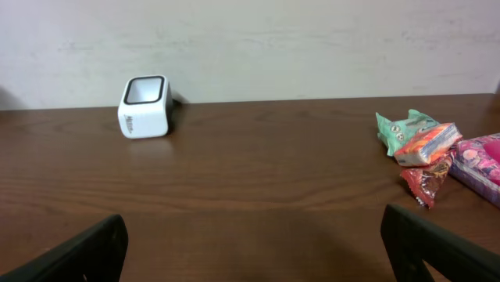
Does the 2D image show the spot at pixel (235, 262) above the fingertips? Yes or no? No.
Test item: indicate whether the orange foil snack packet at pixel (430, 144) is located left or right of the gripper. Right.
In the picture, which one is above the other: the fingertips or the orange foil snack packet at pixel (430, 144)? The orange foil snack packet at pixel (430, 144).
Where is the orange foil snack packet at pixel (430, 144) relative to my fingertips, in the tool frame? 25.1 cm right, 7.9 cm down and 24.4 cm forward.
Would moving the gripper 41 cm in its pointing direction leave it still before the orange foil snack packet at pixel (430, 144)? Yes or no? No.
